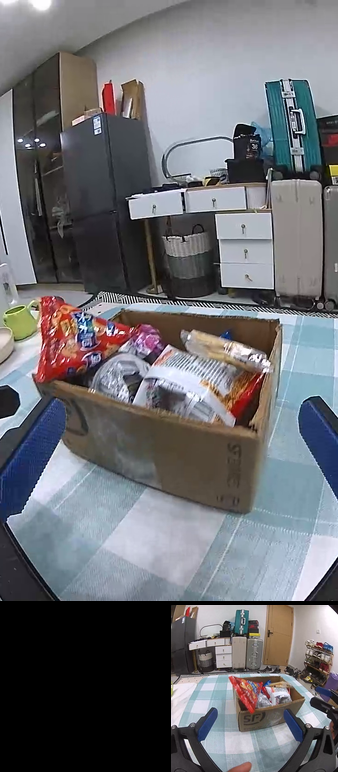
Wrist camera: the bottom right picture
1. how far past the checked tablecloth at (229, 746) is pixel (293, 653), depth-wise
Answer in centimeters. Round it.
Around 274 cm deeper.
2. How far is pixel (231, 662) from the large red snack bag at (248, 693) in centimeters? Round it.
Approximately 212 cm.
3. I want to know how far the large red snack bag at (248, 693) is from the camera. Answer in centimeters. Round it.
Somewhere near 20 cm.
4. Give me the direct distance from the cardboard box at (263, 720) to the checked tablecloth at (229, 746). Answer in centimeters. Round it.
My estimate is 16 cm.
